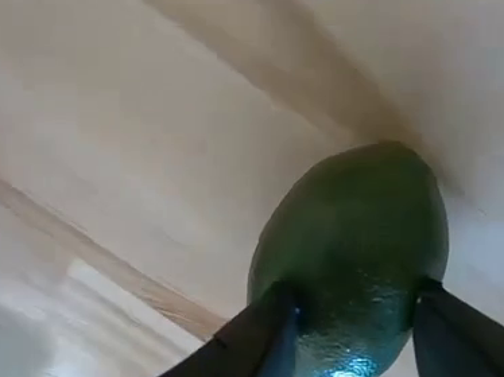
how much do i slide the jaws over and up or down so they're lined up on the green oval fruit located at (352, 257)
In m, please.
Left by 0.002 m, up by 0.014 m.
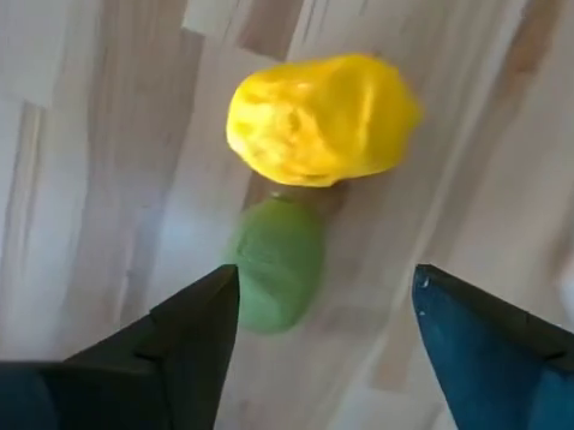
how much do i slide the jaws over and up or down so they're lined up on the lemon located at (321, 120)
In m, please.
Left by 0.002 m, up by 0.042 m.
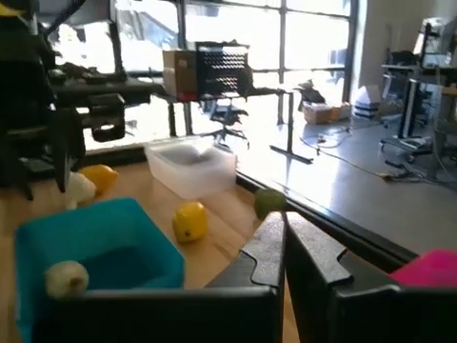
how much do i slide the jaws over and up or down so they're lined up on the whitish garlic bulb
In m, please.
Left by 0.200 m, down by 0.149 m.
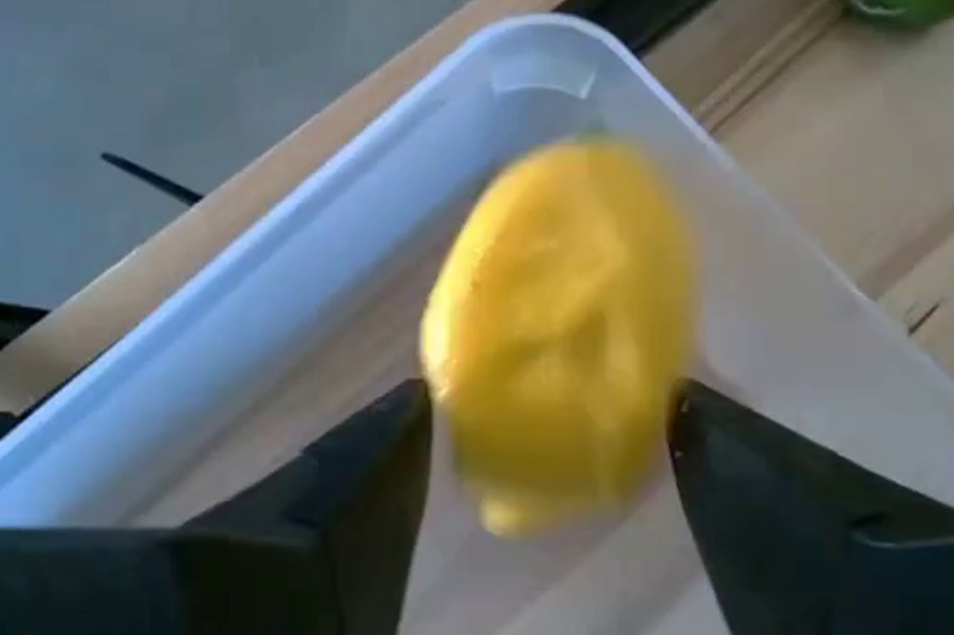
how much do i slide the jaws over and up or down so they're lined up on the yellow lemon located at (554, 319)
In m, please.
Left by 0.001 m, up by 0.017 m.
